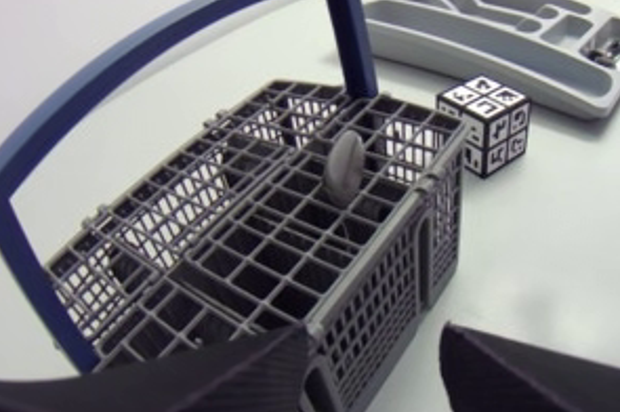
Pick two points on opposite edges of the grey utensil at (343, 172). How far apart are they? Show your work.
Actual size ≈ 3.2 cm
Endpoints: (339, 202), (349, 131)
Size in the image = sqrt((349 - 339)^2 + (202 - 131)^2) = 72 px
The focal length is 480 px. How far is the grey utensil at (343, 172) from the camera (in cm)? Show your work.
Depth = focal length * actual size / size in the image = 480 * 3.2 / 72 = 21.3 cm
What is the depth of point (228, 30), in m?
0.764
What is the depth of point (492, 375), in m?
0.076
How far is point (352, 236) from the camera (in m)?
0.212
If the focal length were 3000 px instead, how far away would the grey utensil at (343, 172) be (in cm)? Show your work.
Depth = focal length * actual size / size in the image = 3000 * 3.2 / 72 = 133.3 cm
